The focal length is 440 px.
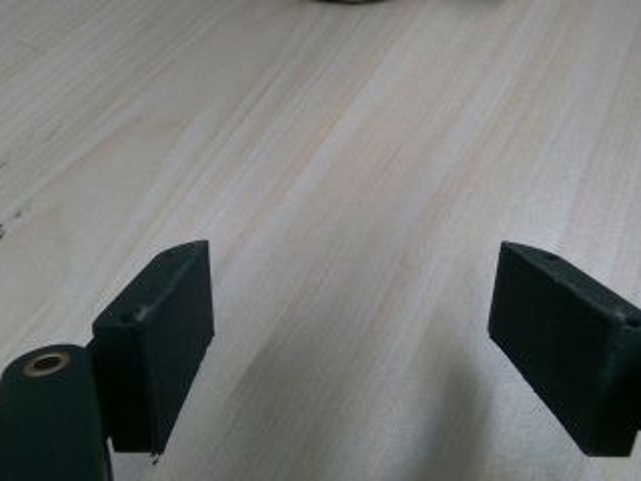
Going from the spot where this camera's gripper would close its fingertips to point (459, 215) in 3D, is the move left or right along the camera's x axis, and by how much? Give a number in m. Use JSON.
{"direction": "right", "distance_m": 0.036}

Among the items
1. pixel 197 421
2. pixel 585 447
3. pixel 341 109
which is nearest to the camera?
pixel 585 447

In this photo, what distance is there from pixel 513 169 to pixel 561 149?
0.019 m

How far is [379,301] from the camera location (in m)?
0.126

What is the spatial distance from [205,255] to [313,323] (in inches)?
1.64

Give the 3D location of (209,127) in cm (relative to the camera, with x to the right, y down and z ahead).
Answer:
(-4.1, -4.2, 16.1)

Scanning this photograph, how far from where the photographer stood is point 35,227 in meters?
0.143

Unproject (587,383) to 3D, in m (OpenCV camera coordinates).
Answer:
(0.043, 0.023, 0.070)

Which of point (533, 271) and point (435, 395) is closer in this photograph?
point (533, 271)

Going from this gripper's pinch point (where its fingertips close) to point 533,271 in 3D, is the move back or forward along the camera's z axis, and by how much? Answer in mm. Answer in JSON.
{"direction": "back", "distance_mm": 31}

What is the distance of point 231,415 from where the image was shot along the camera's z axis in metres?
0.113

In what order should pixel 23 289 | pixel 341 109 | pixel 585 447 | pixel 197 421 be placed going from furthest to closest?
pixel 341 109 → pixel 23 289 → pixel 197 421 → pixel 585 447

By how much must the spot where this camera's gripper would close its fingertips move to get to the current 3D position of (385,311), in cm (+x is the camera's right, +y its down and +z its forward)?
(1.1, 1.3, 1.1)

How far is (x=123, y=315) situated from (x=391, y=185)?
100 mm

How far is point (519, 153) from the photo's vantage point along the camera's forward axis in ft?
0.489

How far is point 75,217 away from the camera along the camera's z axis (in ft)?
0.474

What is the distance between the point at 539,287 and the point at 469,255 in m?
0.051

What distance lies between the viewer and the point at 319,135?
15.7 cm

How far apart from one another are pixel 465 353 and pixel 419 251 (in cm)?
3.3

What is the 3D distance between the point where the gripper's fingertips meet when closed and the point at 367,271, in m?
0.018

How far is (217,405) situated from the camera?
0.375 ft

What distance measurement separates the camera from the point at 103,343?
0.215ft

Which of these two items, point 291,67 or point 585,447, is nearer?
point 585,447

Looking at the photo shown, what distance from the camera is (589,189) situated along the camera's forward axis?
0.141 metres

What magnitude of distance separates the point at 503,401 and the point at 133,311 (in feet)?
0.306

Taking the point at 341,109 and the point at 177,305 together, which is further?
the point at 341,109

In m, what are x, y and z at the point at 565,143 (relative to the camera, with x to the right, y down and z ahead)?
(0.085, -0.034, 0.150)
